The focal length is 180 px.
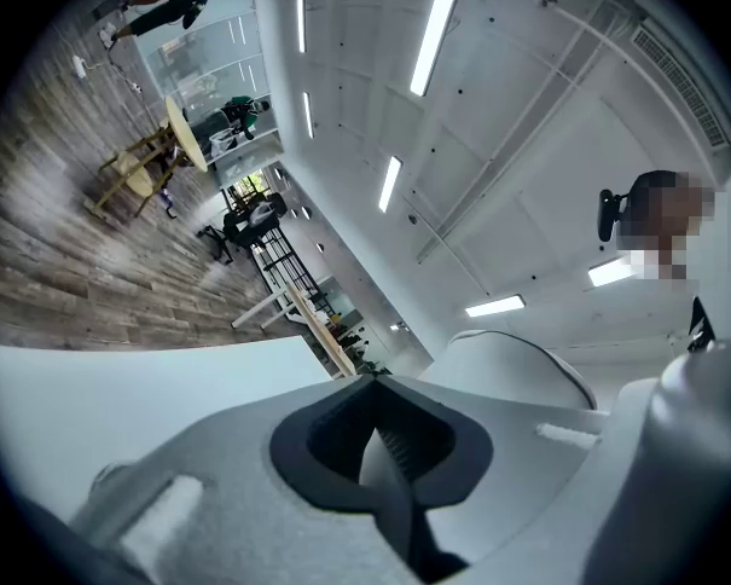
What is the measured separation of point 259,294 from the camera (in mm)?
2867

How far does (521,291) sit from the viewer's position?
7.307 ft

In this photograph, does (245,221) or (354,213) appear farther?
(354,213)

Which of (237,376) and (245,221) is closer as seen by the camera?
(237,376)

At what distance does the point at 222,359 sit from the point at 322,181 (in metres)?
5.27

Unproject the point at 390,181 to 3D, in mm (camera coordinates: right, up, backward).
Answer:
(372, 1649, -2446)

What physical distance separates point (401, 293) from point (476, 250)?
1.88m

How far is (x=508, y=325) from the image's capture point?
276.4 centimetres

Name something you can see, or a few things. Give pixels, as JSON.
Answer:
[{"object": "table", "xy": [127, 392]}]

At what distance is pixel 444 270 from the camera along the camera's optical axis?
3657mm

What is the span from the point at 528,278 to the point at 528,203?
1.05 metres

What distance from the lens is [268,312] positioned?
278.3 centimetres

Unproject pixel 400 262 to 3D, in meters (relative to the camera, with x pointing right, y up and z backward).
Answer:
(0.842, 0.714, -4.296)

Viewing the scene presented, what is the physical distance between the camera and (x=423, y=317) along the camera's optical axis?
13.528 feet

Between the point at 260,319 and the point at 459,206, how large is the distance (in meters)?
3.24

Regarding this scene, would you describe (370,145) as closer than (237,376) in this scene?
No

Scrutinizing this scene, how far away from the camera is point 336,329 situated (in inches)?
215.18

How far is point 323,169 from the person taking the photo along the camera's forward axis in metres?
4.51
